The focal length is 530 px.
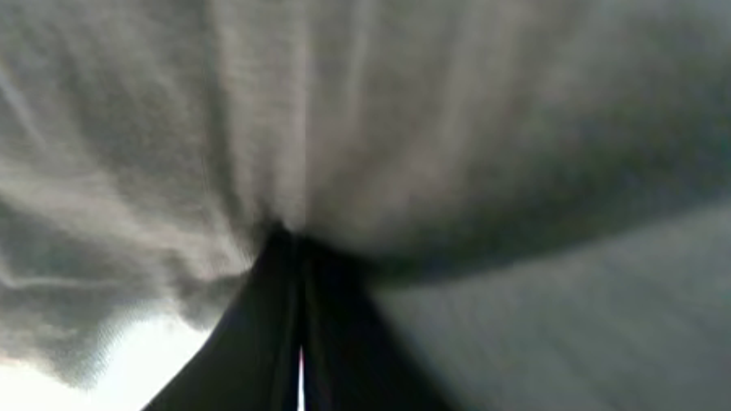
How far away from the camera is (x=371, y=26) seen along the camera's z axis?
2.92 inches

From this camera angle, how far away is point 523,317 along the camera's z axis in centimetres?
10.4

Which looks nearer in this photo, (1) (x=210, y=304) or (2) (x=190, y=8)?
(2) (x=190, y=8)

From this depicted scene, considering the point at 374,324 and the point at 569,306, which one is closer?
the point at 374,324

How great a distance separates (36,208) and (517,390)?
0.113 m

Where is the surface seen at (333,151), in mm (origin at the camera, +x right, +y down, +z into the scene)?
(-6, -9, 90)

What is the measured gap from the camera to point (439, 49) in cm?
7.5

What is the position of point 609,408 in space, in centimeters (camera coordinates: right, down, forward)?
(4.7, 3.9, 11.1)

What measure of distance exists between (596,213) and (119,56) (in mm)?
82

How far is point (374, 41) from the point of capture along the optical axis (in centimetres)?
7.6

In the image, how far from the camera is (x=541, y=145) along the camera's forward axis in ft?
0.269

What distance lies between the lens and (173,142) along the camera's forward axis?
95 mm

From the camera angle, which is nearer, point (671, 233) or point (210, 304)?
point (671, 233)

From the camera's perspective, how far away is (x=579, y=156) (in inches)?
3.22

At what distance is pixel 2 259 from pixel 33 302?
0.70 inches

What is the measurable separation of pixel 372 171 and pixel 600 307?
0.046m

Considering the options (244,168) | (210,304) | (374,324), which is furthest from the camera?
(210,304)

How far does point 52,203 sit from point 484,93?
0.314 feet

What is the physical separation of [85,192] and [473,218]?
0.080 m

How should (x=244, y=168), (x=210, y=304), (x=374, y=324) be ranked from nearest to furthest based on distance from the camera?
(x=374, y=324), (x=244, y=168), (x=210, y=304)

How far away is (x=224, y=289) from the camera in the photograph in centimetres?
11.8

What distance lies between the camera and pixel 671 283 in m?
0.090

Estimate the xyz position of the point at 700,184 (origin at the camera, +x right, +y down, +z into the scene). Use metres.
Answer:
(0.046, -0.003, 0.079)
